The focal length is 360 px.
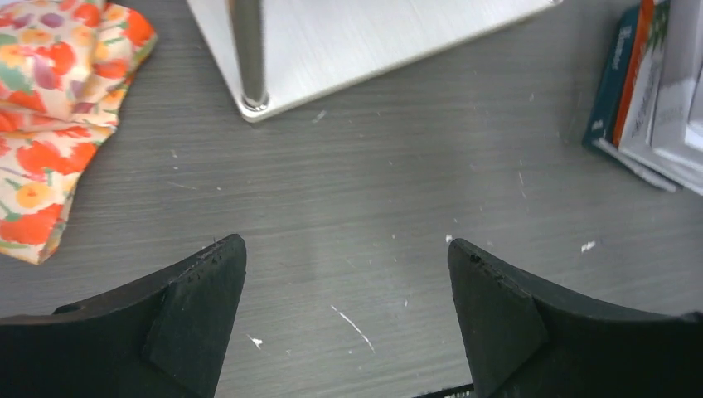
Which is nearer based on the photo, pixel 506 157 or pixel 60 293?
pixel 60 293

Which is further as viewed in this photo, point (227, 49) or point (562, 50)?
point (562, 50)

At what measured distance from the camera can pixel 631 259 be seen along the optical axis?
0.556 metres

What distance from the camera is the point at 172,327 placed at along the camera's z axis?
0.089m

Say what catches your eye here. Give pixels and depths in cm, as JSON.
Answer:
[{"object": "shelf leg", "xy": [247, 58], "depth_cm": 30.0}, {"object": "floral cloth", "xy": [58, 108], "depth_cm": 36.6}]

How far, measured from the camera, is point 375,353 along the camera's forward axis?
0.447m

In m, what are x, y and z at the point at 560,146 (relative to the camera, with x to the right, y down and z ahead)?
(0.331, -0.087, 0.561)

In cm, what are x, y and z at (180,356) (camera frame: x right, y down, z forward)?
(-4.5, 4.1, 9.3)

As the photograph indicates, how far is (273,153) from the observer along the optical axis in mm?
460

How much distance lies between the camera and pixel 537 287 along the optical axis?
91mm

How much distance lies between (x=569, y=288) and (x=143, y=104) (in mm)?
633

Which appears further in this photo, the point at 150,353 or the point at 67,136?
the point at 67,136

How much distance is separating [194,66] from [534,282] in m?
0.476

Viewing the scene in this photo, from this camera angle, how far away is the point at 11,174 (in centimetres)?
33.8

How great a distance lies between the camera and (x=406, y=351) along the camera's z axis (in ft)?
1.495

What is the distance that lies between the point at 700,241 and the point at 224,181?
2.492 feet

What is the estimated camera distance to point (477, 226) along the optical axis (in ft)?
1.663

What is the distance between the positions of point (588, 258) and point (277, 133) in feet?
1.619
